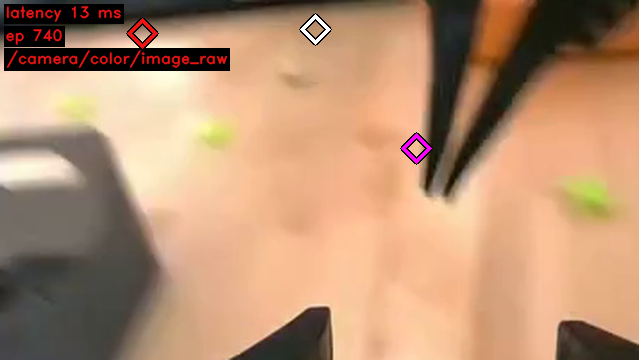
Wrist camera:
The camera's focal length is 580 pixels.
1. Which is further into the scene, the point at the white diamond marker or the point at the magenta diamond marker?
the point at the white diamond marker
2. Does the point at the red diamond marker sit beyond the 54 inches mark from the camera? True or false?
false
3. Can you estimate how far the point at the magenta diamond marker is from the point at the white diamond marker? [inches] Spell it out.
nine inches
